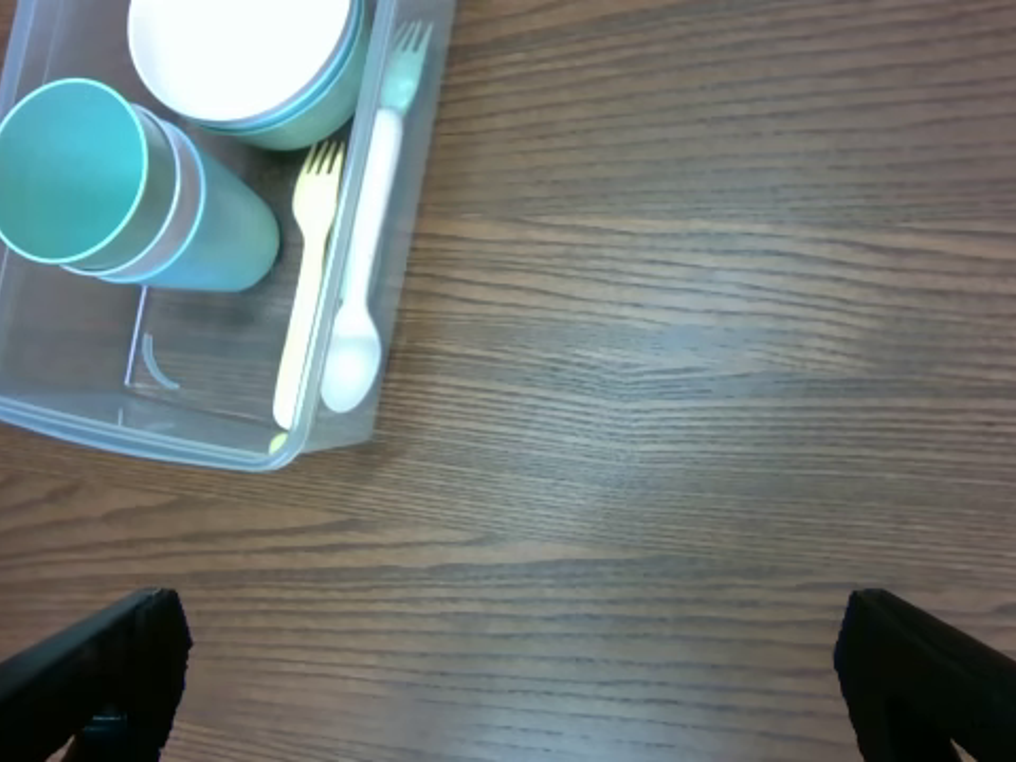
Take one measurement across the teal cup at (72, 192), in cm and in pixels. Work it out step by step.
Physical size ≈ 7.5 cm
Edge pixels: (39, 261), (120, 98)
Size in pixels = √((120 − 39)² + (261 − 98)²) = 182 px
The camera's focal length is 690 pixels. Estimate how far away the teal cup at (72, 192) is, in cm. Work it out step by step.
Distance = focal length × physical size / size in pixels = 690 × 7.5 / 182 = 28.4 cm
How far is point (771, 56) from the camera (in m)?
0.337
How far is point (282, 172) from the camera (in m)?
0.389
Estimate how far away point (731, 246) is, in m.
0.332
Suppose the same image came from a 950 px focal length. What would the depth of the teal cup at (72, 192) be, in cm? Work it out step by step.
Distance = focal length × physical size / size in pixels = 950 × 7.5 / 182 = 39.1 cm
